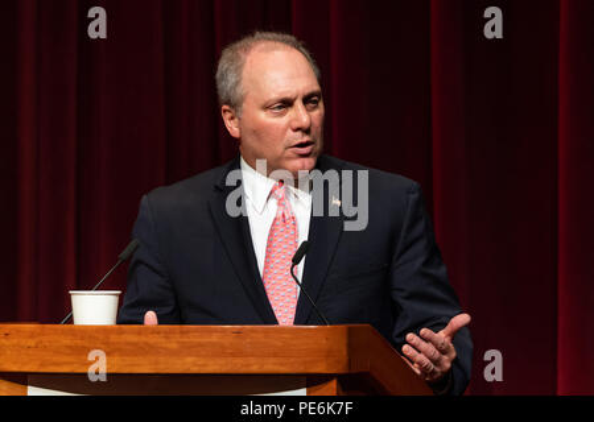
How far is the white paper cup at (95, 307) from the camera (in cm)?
774.0
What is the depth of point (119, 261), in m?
7.832
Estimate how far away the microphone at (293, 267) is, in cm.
774.5
